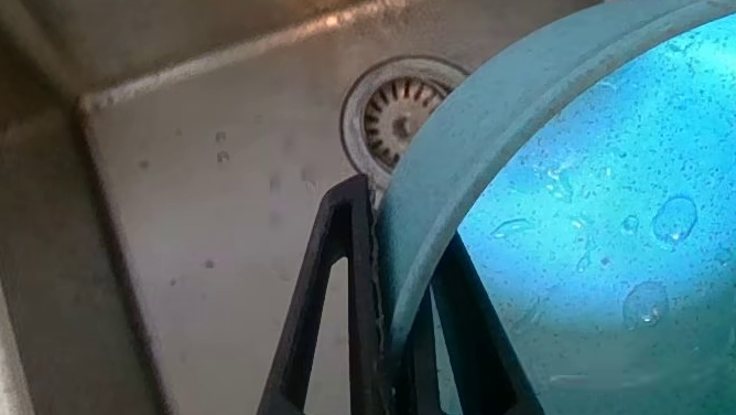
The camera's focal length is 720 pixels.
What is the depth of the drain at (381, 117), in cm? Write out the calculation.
Physical size ≈ 10.1 cm
Edges: (350, 160), (426, 57)
Size in the image = √((426 - 350)² + (160 - 57)²) = 128 px
Depth = focal length × physical size / size in the image = 720 × 10.1 / 128 = 56.8 cm
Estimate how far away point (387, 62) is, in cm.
54.8
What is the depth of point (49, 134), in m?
0.449
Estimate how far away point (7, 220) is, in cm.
32.6
